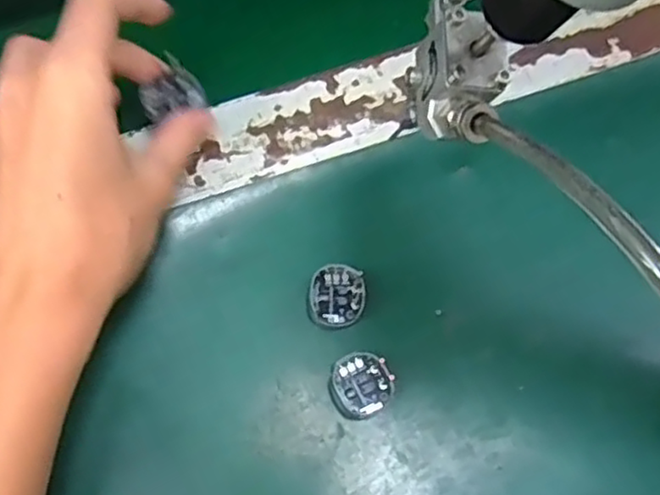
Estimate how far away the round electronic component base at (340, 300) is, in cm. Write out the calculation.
Endpoints: (336, 263), (336, 329)
Real span ~ 3.1 cm
Span in pixels = 329 - 263 = 66 px
Focal length ~ 680 px
Distance from the camera = focal length * real span / span in pixels = 680 * 3.1 / 66 = 31.9 cm
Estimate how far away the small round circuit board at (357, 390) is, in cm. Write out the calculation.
Endpoints: (362, 352), (362, 420)
Real span ~ 3.1 cm
Span in pixels = 420 - 352 = 68 px
Distance from the camera = focal length * real span / span in pixels = 680 * 3.1 / 68 = 31.0 cm
